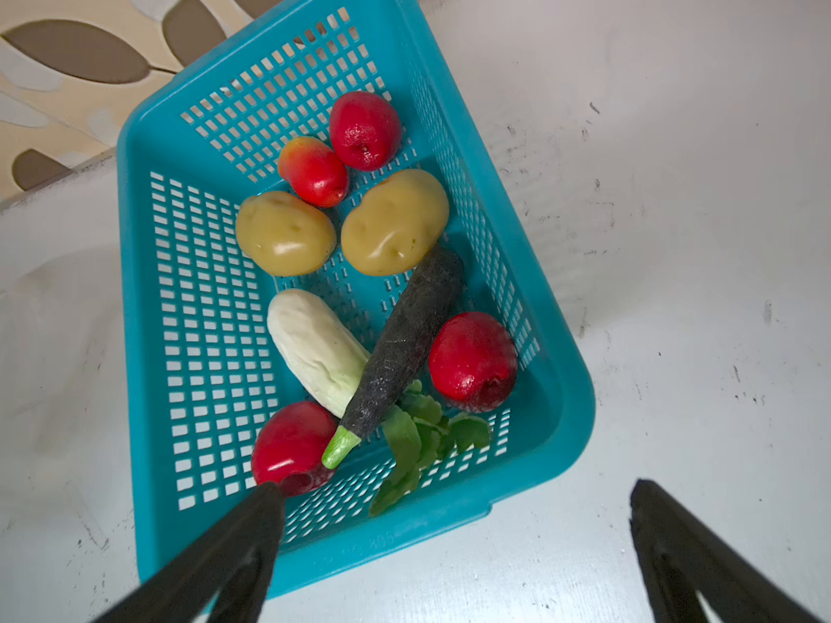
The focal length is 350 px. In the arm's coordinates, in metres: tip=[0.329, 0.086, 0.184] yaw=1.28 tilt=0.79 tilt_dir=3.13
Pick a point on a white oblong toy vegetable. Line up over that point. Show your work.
White oblong toy vegetable: pixel (322, 351)
Where the gripper would land: (493, 467)
Error right in the image: about -0.133 m
Error up in the image: about 0.063 m
Image right, in the arm's axes = (cos(yaw), sin(yaw)) = (cos(1.28), sin(1.28)) = (0.287, 0.958)
Image up, in the arm's axes = (-sin(yaw), cos(yaw)) = (-0.958, 0.287)
Move = error right * image right + error up * image up = -0.133 * (0.287, 0.958) + 0.063 * (-0.958, 0.287) = (-0.099, -0.109) m
Goal = tip + move = (0.329, 0.086) + (-0.099, -0.109) = (0.230, -0.023) m
Distance to move = sqrt((-0.099)^2 + (-0.109)^2) = 0.147 m
Lined up before the move (within 0.02 m)? 0.147 >= 0.02, so no
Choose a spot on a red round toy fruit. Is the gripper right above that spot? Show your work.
Red round toy fruit: pixel (474, 355)
Where the gripper would land: (493, 467)
Error right in the image: about -0.017 m
Error up in the image: about 0.053 m
Image right, in the arm's axes = (cos(yaw), sin(yaw)) = (cos(1.28), sin(1.28)) = (0.287, 0.958)
Image up, in the arm's axes = (-sin(yaw), cos(yaw)) = (-0.958, 0.287)
Move = error right * image right + error up * image up = -0.017 * (0.287, 0.958) + 0.053 * (-0.958, 0.287) = (-0.056, -0.001) m
Goal = tip + move = (0.329, 0.086) + (-0.056, -0.001) = (0.273, 0.085) m
Distance to move = sqrt((-0.056)^2 + (-0.001)^2) = 0.056 m
Lined up (within 0.02 m)? 0.056 >= 0.02, so no
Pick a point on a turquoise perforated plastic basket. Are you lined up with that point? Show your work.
Turquoise perforated plastic basket: pixel (204, 137)
Where the gripper would land: (493, 467)
Error right in the image: about -0.260 m
Error up in the image: about 0.246 m
Image right, in the arm's axes = (cos(yaw), sin(yaw)) = (cos(1.28), sin(1.28)) = (0.287, 0.958)
Image up, in the arm's axes = (-sin(yaw), cos(yaw)) = (-0.958, 0.287)
Move = error right * image right + error up * image up = -0.260 * (0.287, 0.958) + 0.246 * (-0.958, 0.287) = (-0.310, -0.178) m
Goal = tip + move = (0.329, 0.086) + (-0.310, -0.178) = (0.019, -0.092) m
Distance to move = sqrt((-0.310)^2 + (-0.178)^2) = 0.357 m
Lined up (within 0.02 m)? 0.357 >= 0.02, so no
